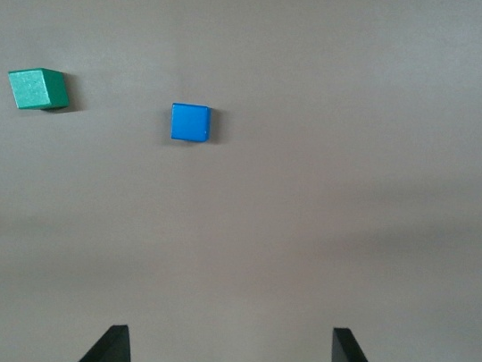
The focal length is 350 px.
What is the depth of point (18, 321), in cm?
61.3
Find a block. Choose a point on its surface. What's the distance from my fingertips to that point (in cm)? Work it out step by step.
Where the fingertips would meet: pixel (234, 336), depth ~ 16.4 cm
Block: pixel (37, 88), depth ~ 46.3 cm
Ahead = object depth - fingertip depth = 46.3 - 16.4 = 29.9 cm
Right of the fingertips ~ -28.6 cm
Down from the fingertips ~ -22.5 cm
Straight-line distance = sqrt(ahead**2 + right**2 + down**2) = sqrt(29.9**2 + (-28.6)**2 + (-22.5)**2) = 47.1 cm
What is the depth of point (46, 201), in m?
0.558
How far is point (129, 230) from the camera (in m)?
0.571
